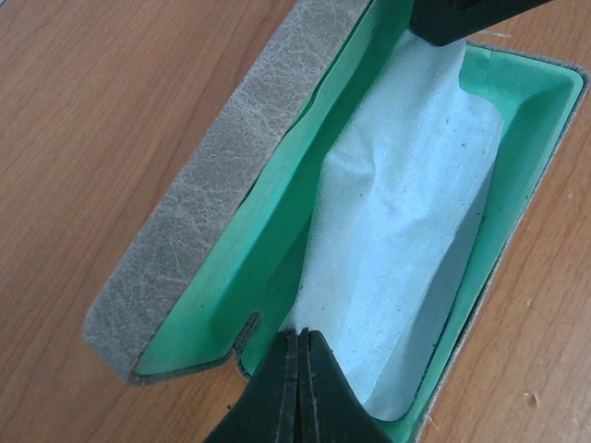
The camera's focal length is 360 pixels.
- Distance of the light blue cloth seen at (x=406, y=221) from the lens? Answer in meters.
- 0.139 meters
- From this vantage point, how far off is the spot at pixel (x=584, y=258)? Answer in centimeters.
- 13.6 centimeters
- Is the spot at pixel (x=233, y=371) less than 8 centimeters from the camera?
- no
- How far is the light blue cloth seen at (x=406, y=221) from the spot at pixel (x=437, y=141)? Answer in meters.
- 0.036 meters
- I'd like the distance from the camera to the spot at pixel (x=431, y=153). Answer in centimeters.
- 14.3 centimeters
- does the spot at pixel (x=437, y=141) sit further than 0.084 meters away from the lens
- yes
